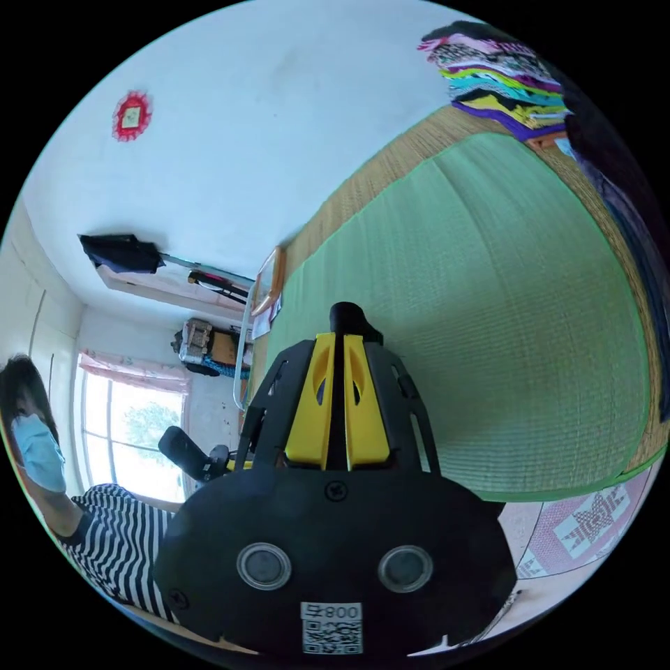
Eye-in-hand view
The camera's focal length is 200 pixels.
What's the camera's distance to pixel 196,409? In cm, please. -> 334.4cm
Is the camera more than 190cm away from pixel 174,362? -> Yes
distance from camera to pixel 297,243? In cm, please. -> 126.1cm
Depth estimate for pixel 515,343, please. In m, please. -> 0.280m
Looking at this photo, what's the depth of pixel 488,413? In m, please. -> 0.296m
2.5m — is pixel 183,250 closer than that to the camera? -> Yes
